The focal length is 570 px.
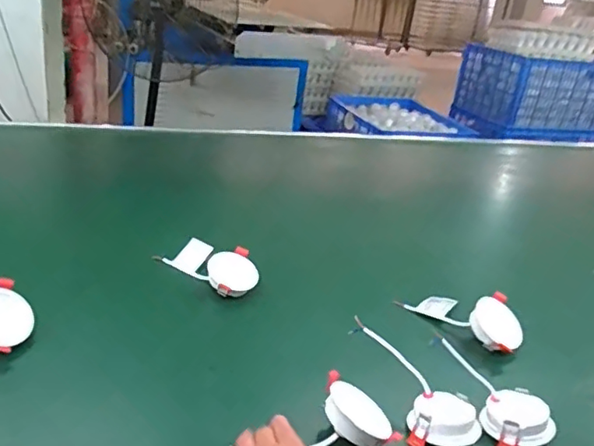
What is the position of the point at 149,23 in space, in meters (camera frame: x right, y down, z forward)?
(-0.604, -0.811, 2.285)

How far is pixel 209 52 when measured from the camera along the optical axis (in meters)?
2.823

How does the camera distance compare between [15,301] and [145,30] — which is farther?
[145,30]

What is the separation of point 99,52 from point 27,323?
7.609ft

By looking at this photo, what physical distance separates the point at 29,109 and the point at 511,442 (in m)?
2.310

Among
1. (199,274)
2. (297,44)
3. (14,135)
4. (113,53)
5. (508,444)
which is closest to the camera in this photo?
(508,444)

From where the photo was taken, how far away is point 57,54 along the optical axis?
1.417 metres

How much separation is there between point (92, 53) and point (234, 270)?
2196 millimetres

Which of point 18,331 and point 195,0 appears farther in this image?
point 195,0

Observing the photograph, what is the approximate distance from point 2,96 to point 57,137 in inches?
44.18

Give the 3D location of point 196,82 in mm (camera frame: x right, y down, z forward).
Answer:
(-442, -618, 2475)

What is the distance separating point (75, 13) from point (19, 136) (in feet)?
4.321

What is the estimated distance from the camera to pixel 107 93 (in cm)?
272.6

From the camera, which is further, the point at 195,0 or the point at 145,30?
the point at 195,0

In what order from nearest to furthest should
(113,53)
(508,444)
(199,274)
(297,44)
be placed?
(508,444) → (199,274) → (297,44) → (113,53)

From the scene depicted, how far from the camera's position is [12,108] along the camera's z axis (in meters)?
2.320

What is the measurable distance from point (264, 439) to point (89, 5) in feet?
7.393

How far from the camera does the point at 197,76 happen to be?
8.122ft

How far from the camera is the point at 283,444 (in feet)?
1.614

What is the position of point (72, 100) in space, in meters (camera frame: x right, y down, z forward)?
(-1.066, -0.581, 2.631)

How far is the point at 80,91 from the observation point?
8.775 ft

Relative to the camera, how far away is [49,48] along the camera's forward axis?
1.423 m

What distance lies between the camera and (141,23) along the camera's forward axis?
2.374m
